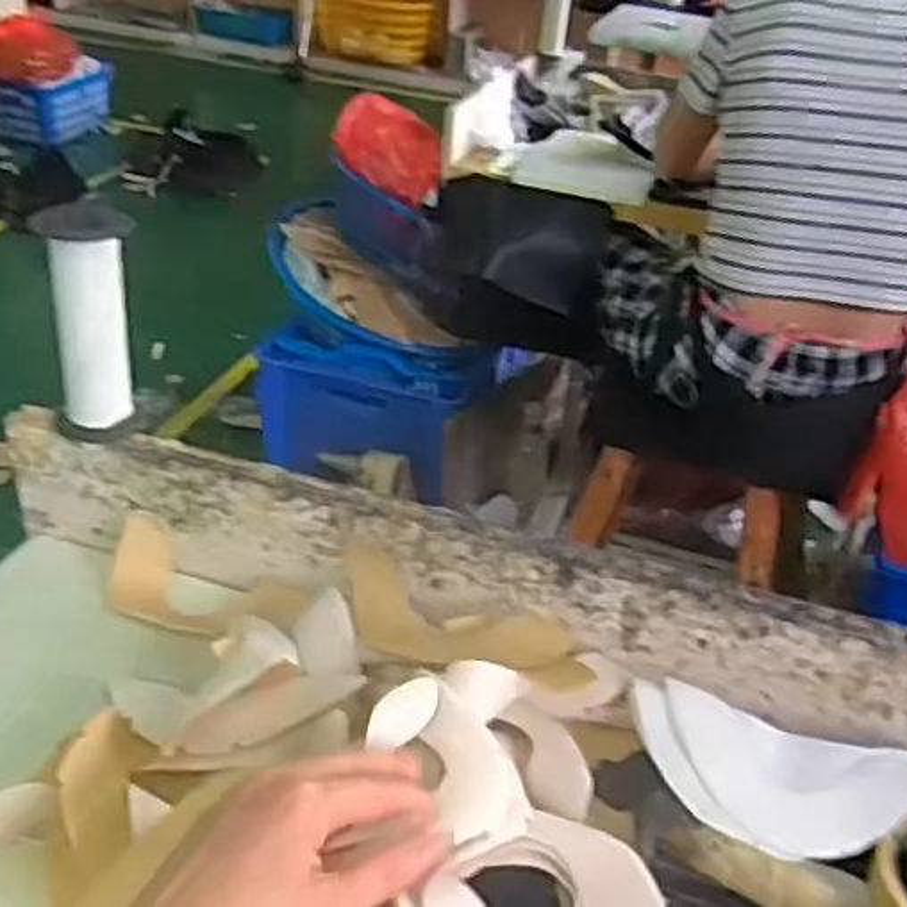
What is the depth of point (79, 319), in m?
0.651
